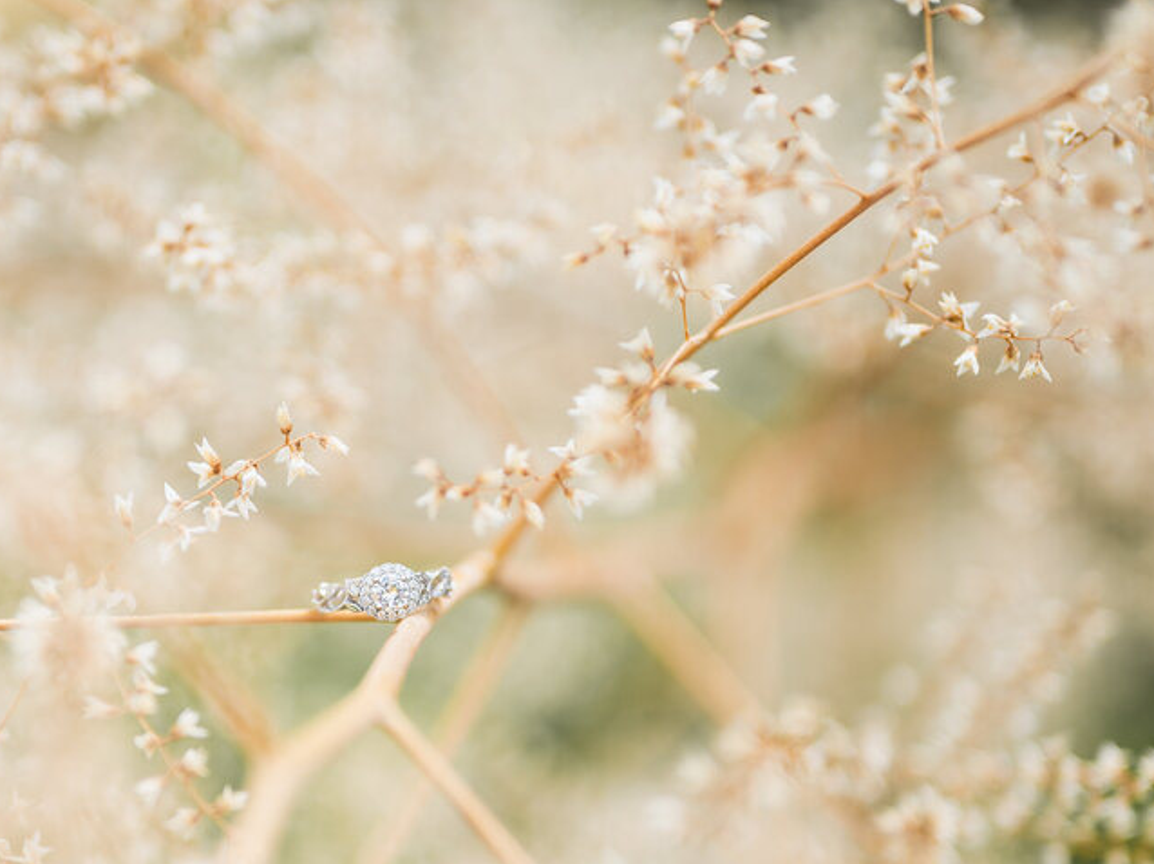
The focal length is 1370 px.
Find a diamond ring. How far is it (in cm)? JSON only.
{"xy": [384, 593], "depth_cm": 18.5}
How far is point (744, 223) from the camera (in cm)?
18.3
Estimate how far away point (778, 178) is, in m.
0.182
